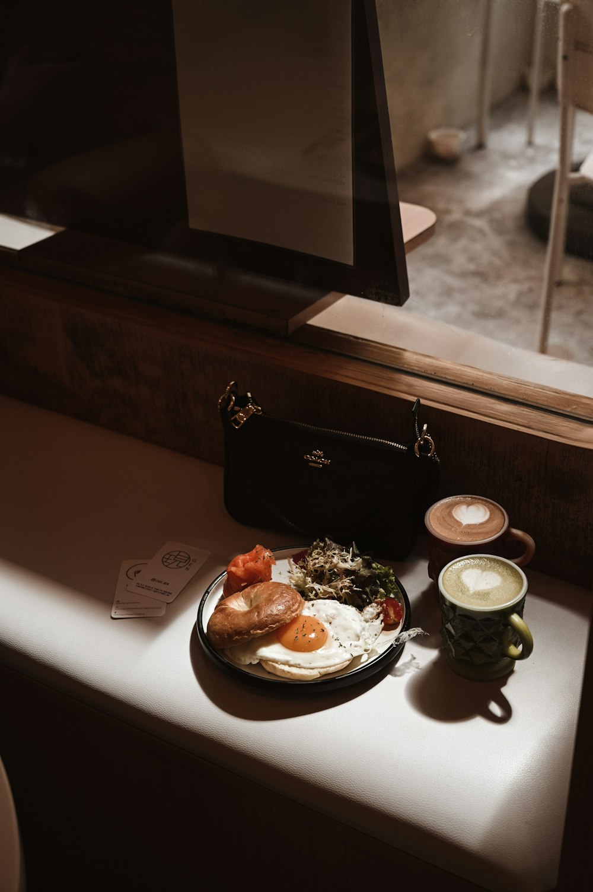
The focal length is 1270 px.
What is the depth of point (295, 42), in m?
1.35
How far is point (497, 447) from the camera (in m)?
1.36
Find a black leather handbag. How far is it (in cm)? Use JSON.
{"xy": [325, 479], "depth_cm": 140.2}
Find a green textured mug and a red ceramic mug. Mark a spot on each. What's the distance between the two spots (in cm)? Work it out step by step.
Green textured mug: pixel (483, 615), depth ≈ 122.0 cm
Red ceramic mug: pixel (471, 532), depth ≈ 131.9 cm
Gap across the image ≈ 7.3 cm
Depth gap = 131.9 - 122.0 = 9.9 cm
Total distance = sqrt(gap across the image^2 + depth gap^2) = sqrt(7.3^2 + 9.9^2) = 12.3 cm
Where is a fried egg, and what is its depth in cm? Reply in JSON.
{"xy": [314, 638], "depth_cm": 127.3}
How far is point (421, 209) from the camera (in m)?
1.45
